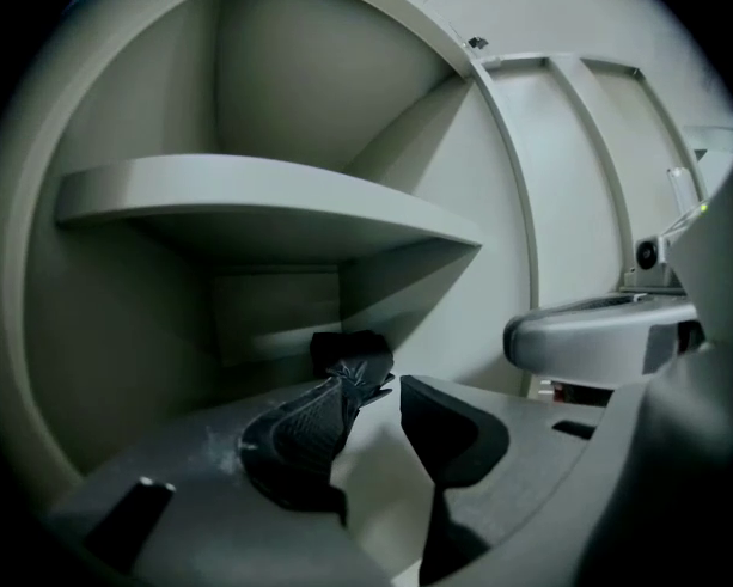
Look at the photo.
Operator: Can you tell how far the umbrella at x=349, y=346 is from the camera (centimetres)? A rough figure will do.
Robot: Its depth is about 25 centimetres.
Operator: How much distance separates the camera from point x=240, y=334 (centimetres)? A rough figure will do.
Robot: It's roughly 34 centimetres from the lens.
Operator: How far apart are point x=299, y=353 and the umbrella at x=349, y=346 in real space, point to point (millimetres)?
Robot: Estimated: 225 millimetres.
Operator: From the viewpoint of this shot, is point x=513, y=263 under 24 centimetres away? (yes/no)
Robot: Yes.
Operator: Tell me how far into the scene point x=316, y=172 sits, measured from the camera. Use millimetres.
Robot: Around 67 millimetres.
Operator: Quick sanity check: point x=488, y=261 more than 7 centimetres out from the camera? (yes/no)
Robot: Yes.
